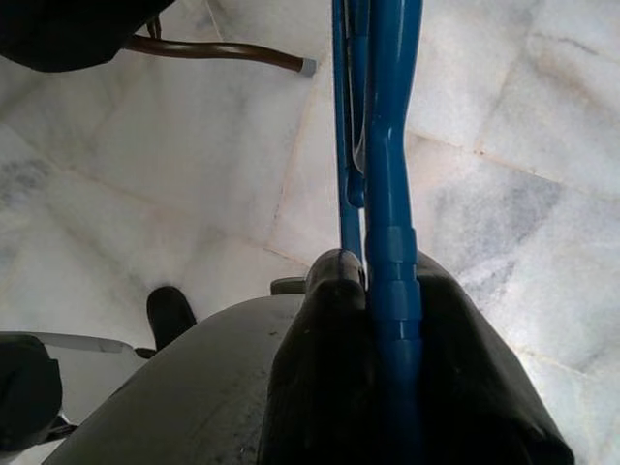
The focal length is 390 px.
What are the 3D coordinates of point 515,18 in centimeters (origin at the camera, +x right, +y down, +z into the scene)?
(31.7, -32.3, 59.9)

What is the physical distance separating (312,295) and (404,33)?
49 millimetres

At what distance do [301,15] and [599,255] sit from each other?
576 mm

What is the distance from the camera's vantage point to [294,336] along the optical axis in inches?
2.53

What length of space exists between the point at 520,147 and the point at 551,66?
0.440 ft

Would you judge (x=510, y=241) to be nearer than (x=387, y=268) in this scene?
No

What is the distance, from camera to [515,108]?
1.961ft

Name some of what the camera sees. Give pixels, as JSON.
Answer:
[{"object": "blue plastic hanger", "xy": [379, 145]}]

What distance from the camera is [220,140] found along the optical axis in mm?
613

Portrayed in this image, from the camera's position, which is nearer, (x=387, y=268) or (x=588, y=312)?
(x=387, y=268)

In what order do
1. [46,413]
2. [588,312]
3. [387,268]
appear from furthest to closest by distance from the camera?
[588,312], [46,413], [387,268]

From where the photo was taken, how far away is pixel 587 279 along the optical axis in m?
0.585

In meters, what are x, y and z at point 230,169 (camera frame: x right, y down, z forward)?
(-0.124, -0.093, 0.612)

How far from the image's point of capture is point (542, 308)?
589 millimetres

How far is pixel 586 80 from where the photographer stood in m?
0.593

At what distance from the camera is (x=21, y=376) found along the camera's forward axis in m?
0.305

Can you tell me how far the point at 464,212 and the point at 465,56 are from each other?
0.791 feet

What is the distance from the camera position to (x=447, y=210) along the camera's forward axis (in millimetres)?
598
